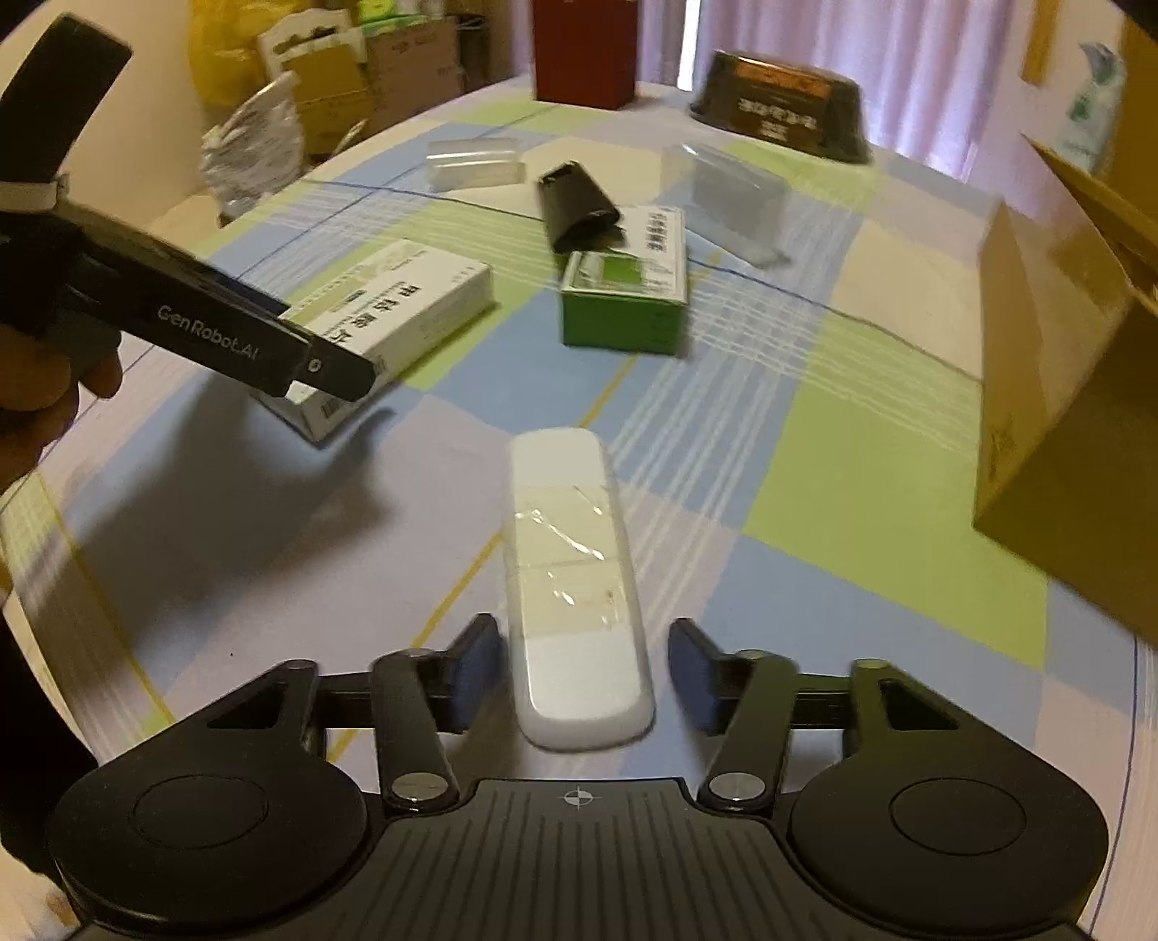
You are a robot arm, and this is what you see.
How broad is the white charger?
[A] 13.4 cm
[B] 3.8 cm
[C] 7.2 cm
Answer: [B] 3.8 cm
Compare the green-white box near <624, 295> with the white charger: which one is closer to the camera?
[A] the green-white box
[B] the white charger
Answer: [B] the white charger
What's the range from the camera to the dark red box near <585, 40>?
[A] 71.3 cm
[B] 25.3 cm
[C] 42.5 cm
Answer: [C] 42.5 cm
